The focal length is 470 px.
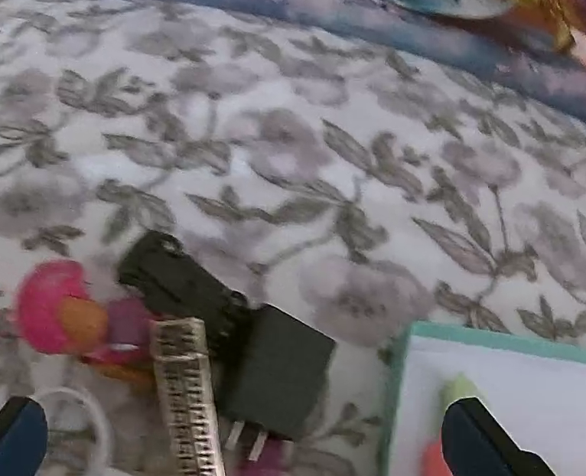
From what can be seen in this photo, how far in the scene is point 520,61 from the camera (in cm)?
38.3

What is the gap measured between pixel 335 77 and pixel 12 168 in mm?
249

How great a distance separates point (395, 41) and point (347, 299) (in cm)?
26.4

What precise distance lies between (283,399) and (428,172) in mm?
196

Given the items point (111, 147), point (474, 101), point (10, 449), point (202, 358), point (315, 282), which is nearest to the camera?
point (10, 449)

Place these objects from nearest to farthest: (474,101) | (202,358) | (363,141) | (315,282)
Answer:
(202,358) < (315,282) < (363,141) < (474,101)

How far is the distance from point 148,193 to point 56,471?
0.541 feet

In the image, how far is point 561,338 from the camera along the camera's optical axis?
0.869 ft

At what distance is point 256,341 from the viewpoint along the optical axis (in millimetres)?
196

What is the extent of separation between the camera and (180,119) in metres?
0.31

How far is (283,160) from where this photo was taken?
30.0cm

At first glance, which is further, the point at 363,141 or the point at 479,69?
the point at 479,69

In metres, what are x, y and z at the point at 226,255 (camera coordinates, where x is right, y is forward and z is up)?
(-0.036, 0.256, -0.010)

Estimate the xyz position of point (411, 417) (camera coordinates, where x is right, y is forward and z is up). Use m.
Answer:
(0.062, 0.220, -0.089)

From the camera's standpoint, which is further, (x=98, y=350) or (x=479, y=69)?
(x=479, y=69)

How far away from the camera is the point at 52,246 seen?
0.790ft

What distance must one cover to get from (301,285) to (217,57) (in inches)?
8.11

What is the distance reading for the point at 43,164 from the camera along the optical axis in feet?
0.88

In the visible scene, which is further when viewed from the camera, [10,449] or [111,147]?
[111,147]

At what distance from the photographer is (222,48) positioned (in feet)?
1.18

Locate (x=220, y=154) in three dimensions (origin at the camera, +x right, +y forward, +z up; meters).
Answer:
(-0.046, 0.295, 0.054)

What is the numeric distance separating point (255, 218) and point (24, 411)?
195 mm

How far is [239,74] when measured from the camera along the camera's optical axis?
0.34 metres
